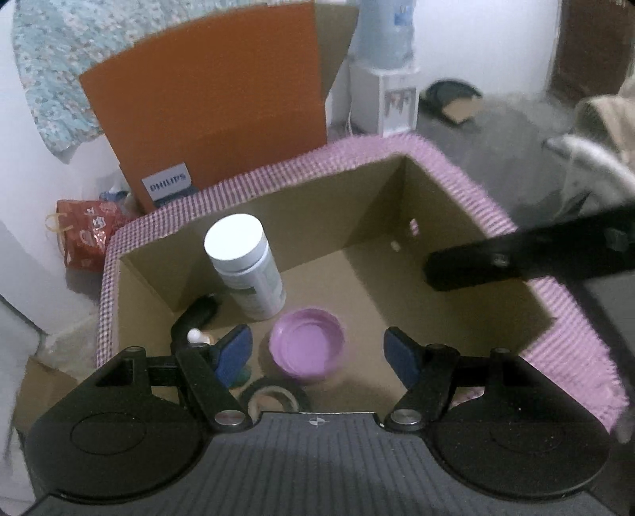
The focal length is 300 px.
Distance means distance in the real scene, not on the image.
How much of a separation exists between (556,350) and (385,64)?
1.244 metres

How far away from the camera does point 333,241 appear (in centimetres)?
32.5

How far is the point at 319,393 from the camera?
0.807 ft

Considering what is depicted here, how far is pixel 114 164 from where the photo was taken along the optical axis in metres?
1.011

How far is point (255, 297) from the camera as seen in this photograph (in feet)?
0.862

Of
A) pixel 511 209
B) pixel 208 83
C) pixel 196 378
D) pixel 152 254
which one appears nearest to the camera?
pixel 196 378

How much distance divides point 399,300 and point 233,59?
0.427m

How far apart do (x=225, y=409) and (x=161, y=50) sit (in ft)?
1.596

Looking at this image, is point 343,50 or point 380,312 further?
point 343,50

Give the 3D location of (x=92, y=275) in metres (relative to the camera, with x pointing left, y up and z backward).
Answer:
(0.794, -0.045, -0.818)

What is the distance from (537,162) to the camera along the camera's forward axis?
1.206 meters

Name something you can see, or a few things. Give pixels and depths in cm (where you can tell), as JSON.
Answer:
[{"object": "box", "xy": [489, 307], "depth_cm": 22.4}, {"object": "crumpled red patterned plastic bag", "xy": [85, 234], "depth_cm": 69.3}, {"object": "grey floor", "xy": [496, 131], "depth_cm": 137.3}, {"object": "pale blue floral cloth", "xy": [52, 68]}, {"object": "tall orange cardboard carton", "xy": [206, 107], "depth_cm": 42.6}, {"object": "white water dispenser", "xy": [391, 95]}]

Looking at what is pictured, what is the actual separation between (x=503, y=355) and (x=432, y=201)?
20.4 cm

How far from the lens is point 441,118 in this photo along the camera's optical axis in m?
1.430

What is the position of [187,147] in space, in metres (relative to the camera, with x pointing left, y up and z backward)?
(0.237, 0.205, -0.466)

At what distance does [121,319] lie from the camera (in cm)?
19.4

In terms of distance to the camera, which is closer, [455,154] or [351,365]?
[351,365]

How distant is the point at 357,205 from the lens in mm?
296
